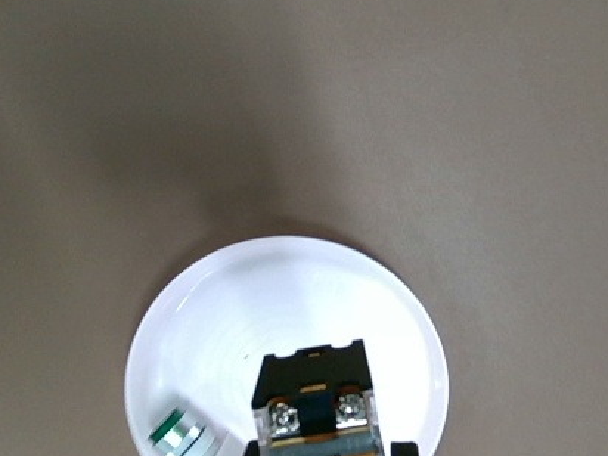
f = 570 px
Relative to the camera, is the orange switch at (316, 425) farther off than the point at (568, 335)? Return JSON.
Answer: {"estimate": false}
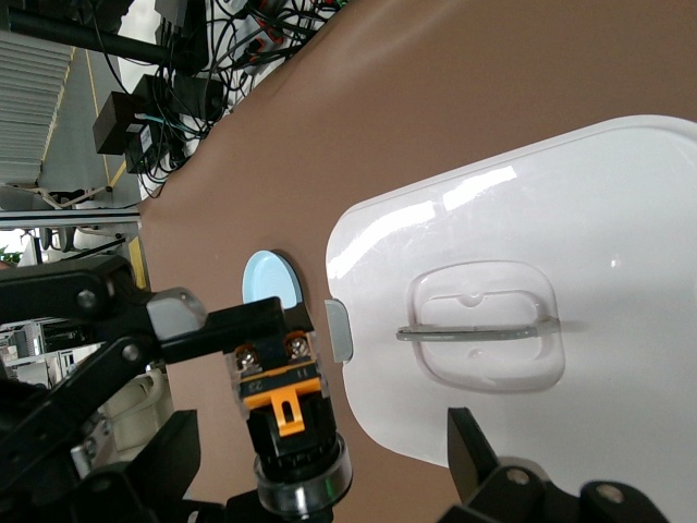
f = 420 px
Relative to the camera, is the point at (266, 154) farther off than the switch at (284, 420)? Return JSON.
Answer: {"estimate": true}
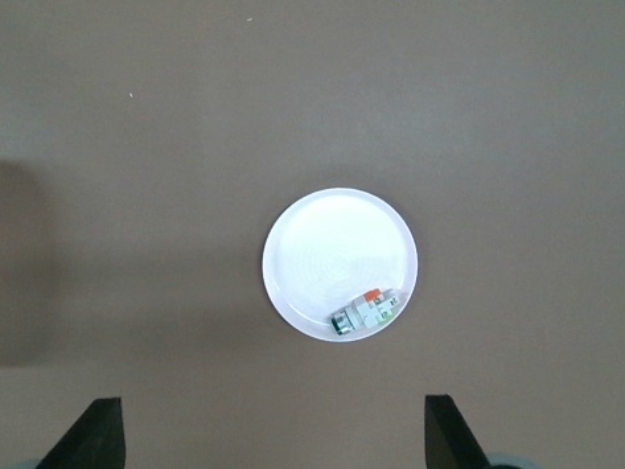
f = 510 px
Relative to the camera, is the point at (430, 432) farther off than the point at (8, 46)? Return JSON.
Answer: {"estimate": false}
